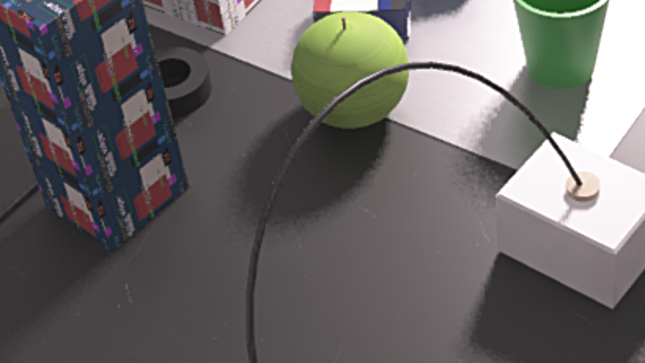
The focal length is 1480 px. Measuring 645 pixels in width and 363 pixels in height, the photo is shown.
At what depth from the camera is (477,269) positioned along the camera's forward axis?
0.949m

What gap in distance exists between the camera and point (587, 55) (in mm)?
1030

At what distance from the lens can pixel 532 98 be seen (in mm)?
1050

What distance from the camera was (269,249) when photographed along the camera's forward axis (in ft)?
3.219

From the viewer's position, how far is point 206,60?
1.117 m

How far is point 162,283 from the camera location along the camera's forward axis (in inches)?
38.24

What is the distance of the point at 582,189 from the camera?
0.905 meters
